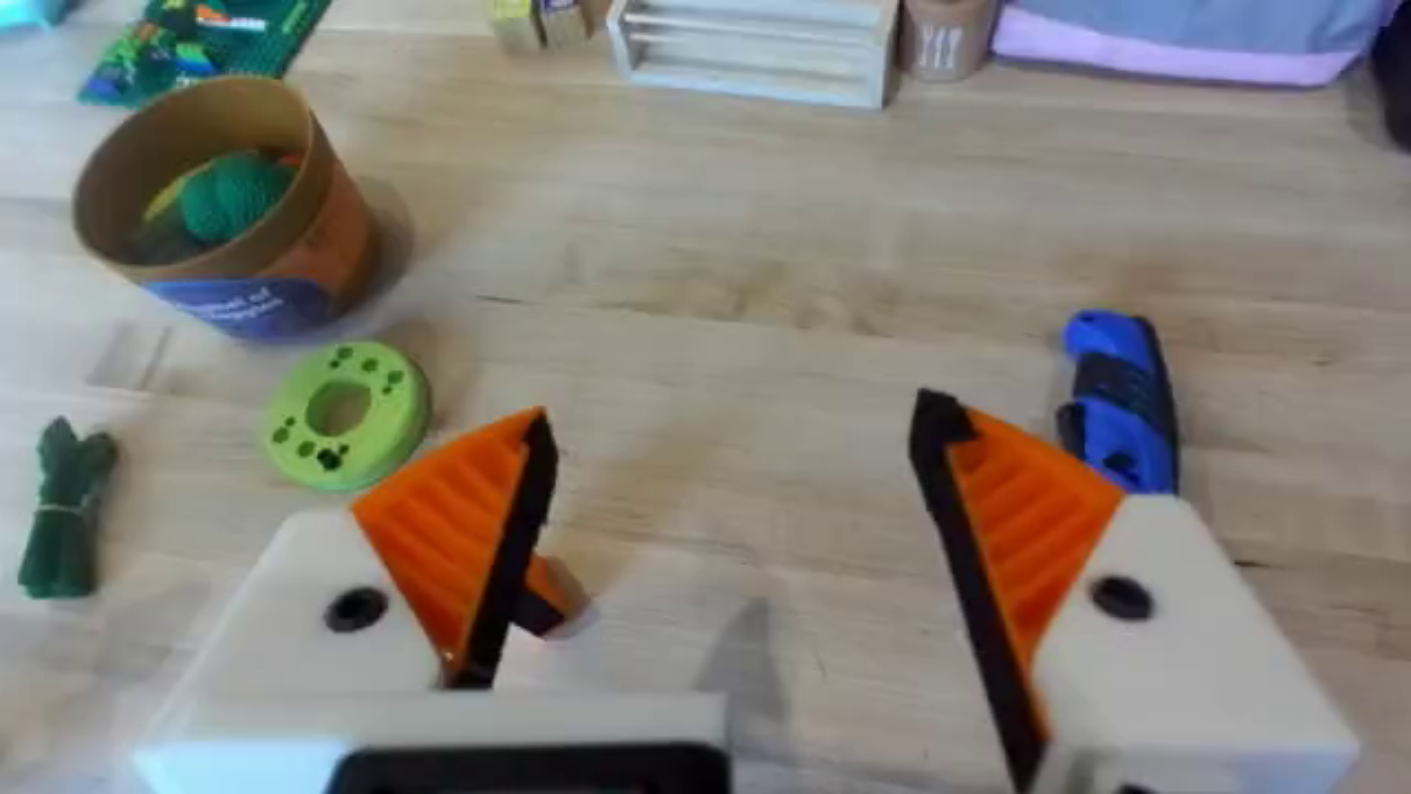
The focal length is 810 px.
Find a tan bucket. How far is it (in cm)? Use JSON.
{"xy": [276, 274], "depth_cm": 44.5}
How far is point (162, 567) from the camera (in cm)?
44.6
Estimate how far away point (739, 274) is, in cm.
49.0
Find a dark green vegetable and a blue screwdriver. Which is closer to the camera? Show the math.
Dark green vegetable: pixel (67, 508), depth ≈ 44.8 cm
Blue screwdriver: pixel (1114, 402), depth ≈ 38.9 cm
Compare the depths: 38.9 < 44.8
Closer to the camera: blue screwdriver
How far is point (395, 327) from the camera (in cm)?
50.1
